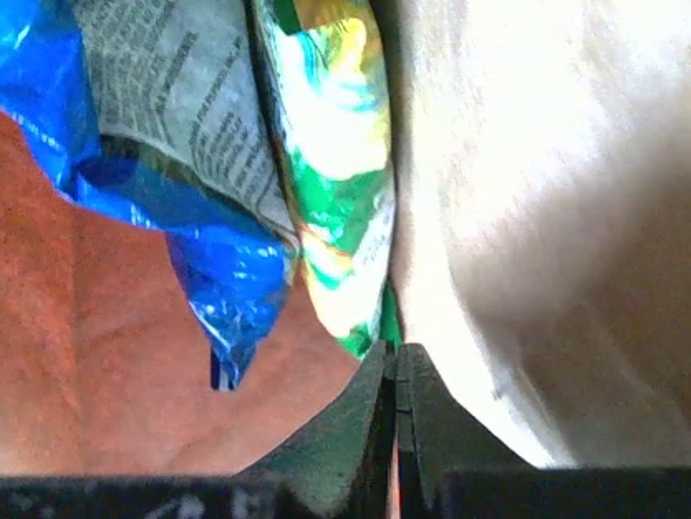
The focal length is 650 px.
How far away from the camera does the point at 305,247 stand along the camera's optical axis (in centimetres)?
18.1

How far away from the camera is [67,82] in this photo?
0.116 meters

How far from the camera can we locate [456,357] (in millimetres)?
178

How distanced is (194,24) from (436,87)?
0.206 feet

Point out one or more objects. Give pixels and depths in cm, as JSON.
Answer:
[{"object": "green snack packet", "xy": [333, 181], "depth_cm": 15.4}]

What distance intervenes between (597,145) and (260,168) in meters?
0.109

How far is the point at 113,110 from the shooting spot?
5.62 inches

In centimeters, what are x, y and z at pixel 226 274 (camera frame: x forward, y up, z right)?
(18.2, -0.4, -3.2)

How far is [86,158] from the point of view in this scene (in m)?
0.131

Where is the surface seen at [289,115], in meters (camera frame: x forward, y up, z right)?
(0.148, 0.032, -0.012)

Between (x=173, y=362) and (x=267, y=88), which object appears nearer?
(x=267, y=88)

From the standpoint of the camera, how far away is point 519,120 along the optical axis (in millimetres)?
93

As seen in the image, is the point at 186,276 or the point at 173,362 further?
the point at 173,362

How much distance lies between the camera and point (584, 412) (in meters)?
0.106

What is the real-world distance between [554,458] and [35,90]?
11.7cm

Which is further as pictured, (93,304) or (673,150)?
(93,304)

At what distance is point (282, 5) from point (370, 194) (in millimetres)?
53

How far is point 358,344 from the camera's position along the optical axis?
21.2cm
